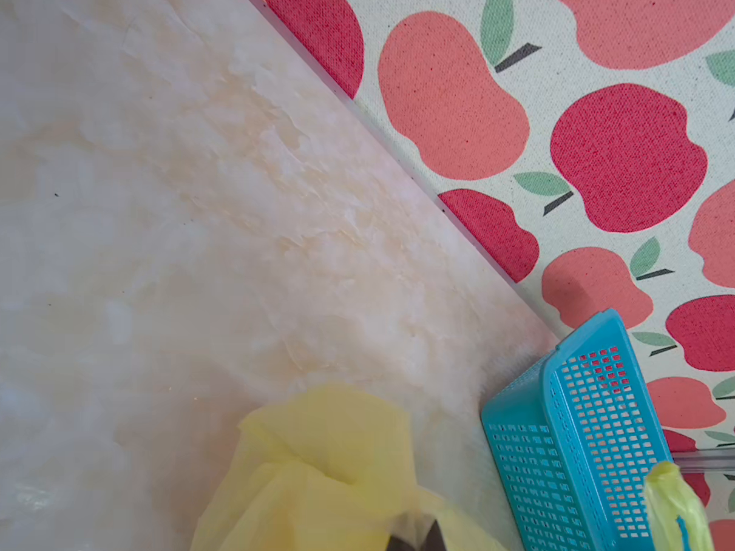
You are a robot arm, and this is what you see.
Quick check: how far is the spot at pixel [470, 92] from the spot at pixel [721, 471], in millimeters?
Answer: roughly 889 mm
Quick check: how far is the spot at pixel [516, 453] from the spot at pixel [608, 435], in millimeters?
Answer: roughly 227 mm
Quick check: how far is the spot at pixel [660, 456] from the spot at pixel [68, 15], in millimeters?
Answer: roughly 717 mm
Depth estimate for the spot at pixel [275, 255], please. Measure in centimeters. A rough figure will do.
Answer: Roughly 34 cm from the viewpoint.
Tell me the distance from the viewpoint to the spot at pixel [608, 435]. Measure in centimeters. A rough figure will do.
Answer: Roughly 52 cm from the viewpoint.
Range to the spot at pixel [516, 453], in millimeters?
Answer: About 391 mm.
